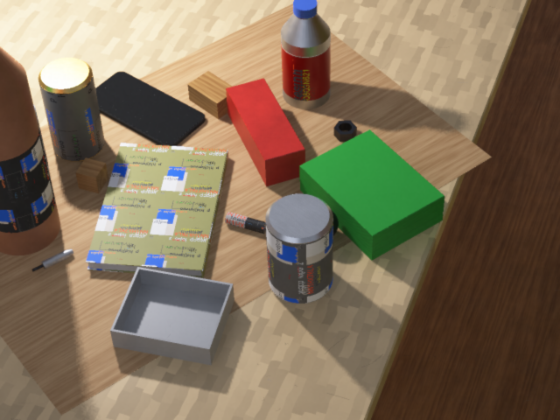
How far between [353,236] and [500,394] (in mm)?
728

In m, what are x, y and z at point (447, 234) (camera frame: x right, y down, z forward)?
(0.313, 0.045, 2.326)

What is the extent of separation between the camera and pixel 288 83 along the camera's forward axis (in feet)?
5.303

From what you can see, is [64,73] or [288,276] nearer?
[288,276]

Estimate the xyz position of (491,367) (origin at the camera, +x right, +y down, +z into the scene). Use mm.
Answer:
(359, 268, 2113)

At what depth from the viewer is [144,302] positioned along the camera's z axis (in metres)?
1.414

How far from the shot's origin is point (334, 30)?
1748 mm

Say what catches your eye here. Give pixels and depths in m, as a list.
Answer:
- tray [173, 316]: 1.399 m
- bottle [305, 57]: 1.571 m

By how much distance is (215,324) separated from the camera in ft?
4.558

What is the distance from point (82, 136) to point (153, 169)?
0.097 meters

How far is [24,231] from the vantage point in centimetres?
144.4

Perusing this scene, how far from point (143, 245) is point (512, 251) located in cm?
102.1

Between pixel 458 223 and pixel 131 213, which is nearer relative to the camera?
pixel 131 213

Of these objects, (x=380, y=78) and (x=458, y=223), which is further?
(x=458, y=223)

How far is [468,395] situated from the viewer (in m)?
2.075

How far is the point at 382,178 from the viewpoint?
1.483 metres

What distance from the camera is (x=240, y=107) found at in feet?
5.162

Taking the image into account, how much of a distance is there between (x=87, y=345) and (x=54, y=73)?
0.348 m
